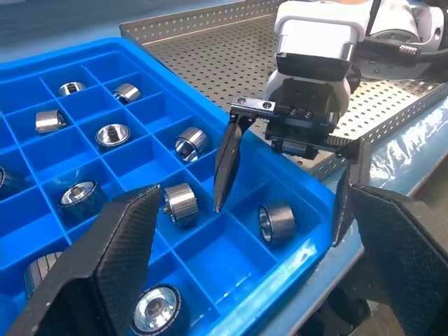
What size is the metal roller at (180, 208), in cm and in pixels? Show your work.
Physical size ≈ 3.5 cm
Endpoints: (175, 185), (185, 226)
Apparent size = √((185 - 175)² + (226 - 185)²) = 42 px
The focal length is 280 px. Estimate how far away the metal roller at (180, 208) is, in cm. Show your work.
Depth = focal length · physical size / apparent size = 280 · 3.5 / 42 = 23.3 cm
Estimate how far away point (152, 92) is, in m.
0.335
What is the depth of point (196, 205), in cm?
22.5
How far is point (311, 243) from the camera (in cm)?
18.7
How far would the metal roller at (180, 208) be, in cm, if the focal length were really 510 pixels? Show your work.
Depth = focal length · physical size / apparent size = 510 · 3.5 / 42 = 42.5 cm
